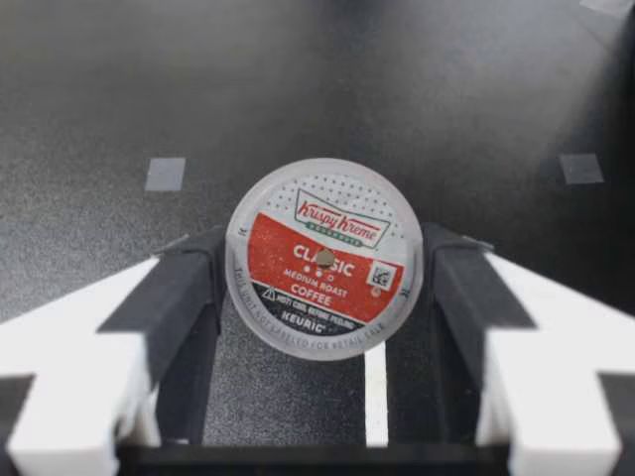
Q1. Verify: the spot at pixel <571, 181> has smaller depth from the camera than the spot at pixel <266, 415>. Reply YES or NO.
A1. NO

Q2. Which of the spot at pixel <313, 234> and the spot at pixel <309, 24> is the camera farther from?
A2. The spot at pixel <309, 24> is more distant.

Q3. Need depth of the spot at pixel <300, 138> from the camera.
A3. The depth is 13.3 inches.

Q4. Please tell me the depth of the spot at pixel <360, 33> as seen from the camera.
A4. It's about 15.0 inches away.

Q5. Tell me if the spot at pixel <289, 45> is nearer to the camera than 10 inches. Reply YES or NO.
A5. NO

